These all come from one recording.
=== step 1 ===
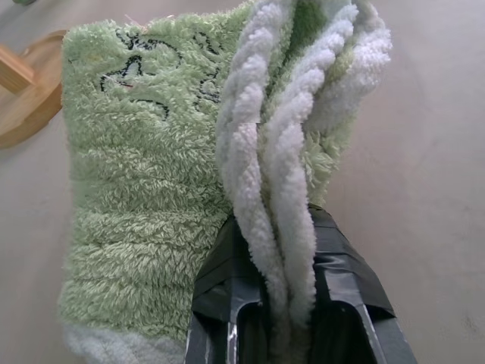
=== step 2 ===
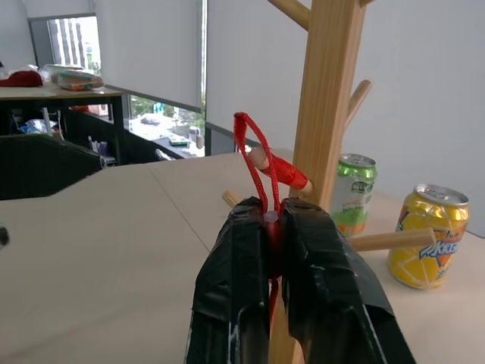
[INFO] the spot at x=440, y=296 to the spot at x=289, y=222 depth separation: 24.2 centimeters
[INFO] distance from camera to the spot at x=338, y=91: 14.9 centimeters
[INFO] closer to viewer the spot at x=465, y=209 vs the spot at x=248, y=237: the spot at x=248, y=237
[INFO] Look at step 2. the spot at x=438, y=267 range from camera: 31.4 centimeters
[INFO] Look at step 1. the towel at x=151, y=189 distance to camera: 9.4 centimeters
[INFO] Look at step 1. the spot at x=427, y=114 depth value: 11.9 centimeters
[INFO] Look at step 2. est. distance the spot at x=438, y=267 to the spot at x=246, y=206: 31.8 centimeters
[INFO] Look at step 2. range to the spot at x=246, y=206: 9.0 centimeters
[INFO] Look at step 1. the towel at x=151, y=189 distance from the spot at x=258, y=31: 5.5 centimeters
